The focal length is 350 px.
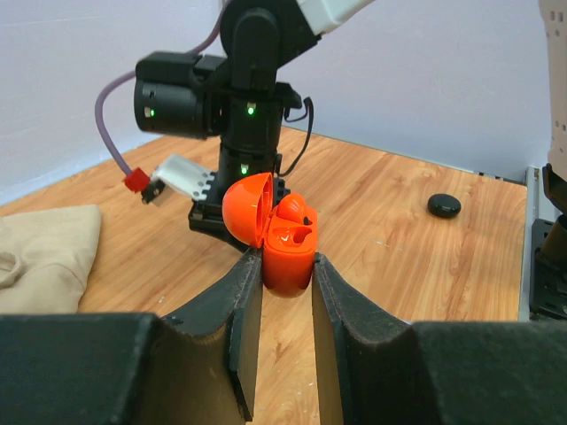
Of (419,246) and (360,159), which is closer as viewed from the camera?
(419,246)

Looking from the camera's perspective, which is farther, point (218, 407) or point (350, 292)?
point (350, 292)

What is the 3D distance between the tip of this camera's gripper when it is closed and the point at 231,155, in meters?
0.193

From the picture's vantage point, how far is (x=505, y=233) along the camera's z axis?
503 millimetres

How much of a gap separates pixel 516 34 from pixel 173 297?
0.694 meters

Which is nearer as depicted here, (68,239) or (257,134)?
(257,134)

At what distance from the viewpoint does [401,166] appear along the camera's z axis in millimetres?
668

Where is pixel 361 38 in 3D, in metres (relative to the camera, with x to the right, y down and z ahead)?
(0.152, -0.374, 0.725)

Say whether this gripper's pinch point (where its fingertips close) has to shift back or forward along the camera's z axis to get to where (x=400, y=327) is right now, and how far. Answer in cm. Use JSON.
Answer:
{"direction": "back", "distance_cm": 7.9}

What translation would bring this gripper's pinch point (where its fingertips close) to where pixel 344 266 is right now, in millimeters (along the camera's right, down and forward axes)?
(71, 46, 292)

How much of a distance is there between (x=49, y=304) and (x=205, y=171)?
0.199 metres

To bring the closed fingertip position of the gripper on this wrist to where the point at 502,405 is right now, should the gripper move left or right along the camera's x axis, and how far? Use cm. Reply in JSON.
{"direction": "right", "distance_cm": 1.9}

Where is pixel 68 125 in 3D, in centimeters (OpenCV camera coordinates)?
(-39.6, -16.2, 61.5)

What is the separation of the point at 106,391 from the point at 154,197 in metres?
0.347

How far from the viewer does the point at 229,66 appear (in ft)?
0.878

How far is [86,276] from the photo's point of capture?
39.7 centimetres

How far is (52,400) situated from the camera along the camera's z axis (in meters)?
0.029

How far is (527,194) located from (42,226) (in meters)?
0.757

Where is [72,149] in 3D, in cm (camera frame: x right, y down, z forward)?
(-40.2, -12.3, 63.4)

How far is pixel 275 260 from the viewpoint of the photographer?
128mm

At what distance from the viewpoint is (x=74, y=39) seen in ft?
1.904

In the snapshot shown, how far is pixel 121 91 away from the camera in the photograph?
682 mm

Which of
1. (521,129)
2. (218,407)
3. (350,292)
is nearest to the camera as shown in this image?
(218,407)

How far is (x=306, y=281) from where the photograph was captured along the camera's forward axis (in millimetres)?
134

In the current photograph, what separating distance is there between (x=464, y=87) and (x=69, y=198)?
29.32 inches

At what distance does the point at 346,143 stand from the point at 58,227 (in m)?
0.550

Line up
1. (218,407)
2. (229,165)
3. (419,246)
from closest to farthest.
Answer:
(218,407) → (229,165) → (419,246)
